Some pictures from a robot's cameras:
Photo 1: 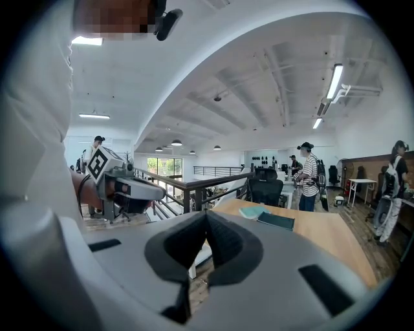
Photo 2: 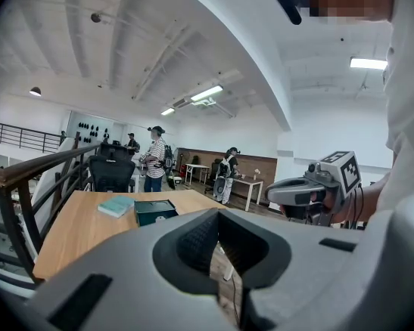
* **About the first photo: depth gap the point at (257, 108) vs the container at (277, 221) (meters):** 3.09
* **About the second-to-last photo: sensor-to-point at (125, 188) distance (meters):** 0.16
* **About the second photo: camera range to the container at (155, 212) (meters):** 0.65
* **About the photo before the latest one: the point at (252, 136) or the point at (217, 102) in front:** point at (217, 102)
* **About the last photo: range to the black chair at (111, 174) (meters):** 1.07
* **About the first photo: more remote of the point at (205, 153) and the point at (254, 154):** point at (205, 153)
